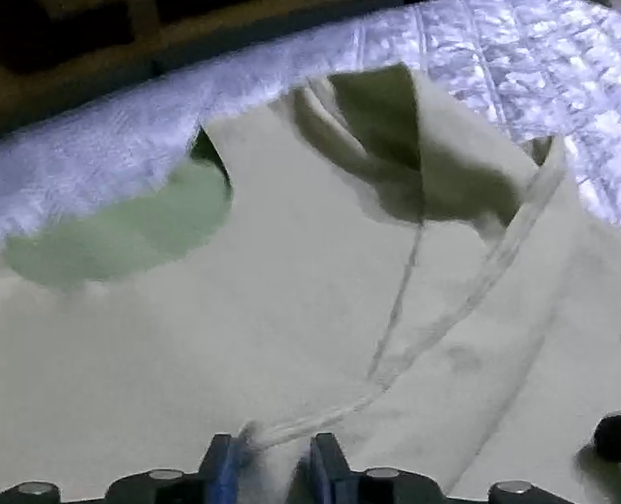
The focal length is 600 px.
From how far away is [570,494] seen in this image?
0.590 ft

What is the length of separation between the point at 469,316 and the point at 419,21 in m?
0.366

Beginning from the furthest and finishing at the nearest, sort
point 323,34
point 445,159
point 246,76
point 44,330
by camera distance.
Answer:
point 323,34
point 246,76
point 445,159
point 44,330

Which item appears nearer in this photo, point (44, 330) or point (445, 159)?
point (44, 330)

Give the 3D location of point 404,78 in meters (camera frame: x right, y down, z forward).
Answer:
(0.050, -0.092, 0.302)

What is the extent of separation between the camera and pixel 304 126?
13.45 inches

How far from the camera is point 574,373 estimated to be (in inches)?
8.70

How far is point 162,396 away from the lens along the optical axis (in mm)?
213

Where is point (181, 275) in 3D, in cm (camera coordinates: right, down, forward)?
(-5.8, 1.0, 26.2)

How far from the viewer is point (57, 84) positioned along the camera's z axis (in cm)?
78.3

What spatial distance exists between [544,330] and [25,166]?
0.304m

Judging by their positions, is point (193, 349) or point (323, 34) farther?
point (323, 34)

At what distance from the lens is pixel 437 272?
0.258 metres

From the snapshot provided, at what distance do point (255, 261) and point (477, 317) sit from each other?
4.03 inches

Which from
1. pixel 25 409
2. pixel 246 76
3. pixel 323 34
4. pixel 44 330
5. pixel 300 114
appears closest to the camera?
pixel 25 409

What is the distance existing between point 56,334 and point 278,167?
15.0cm

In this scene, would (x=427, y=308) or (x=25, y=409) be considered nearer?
(x=25, y=409)

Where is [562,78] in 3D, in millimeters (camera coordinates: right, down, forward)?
(203, -142, 434)

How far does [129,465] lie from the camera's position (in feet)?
0.624

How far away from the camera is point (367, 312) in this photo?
246mm

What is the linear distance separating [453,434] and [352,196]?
14.8 cm

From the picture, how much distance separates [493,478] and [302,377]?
3.16 inches

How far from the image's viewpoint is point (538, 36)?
502 millimetres
